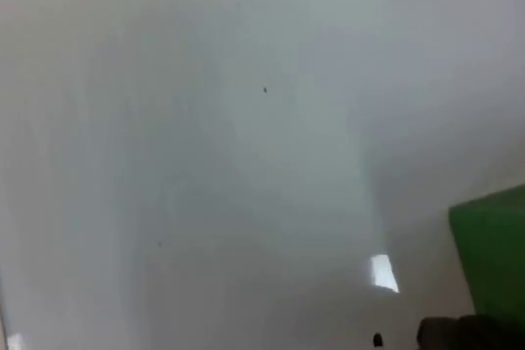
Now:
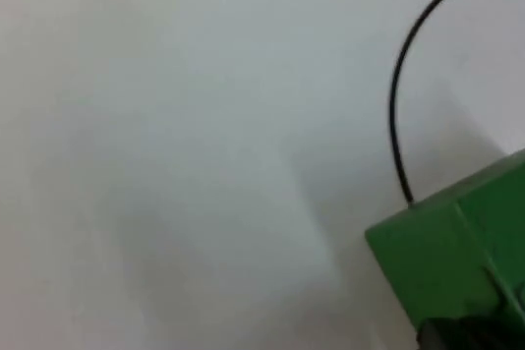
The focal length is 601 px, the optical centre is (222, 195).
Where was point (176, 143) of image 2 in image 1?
out of view
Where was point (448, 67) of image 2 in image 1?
out of view
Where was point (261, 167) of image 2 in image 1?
out of view
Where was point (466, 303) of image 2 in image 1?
moved
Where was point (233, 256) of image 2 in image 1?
out of view
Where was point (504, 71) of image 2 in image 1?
out of view
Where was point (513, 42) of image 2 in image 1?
out of view
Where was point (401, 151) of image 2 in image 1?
out of view
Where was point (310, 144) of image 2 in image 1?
out of view
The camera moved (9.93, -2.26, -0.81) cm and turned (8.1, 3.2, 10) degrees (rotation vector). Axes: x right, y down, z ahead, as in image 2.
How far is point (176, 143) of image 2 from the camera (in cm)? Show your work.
In image 1: out of view, so can't triangulate
Depth by eye ≈ 16.6 cm
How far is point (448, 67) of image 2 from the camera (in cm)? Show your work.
In image 1: out of view, so can't triangulate
Depth by eye ≈ 18.0 cm
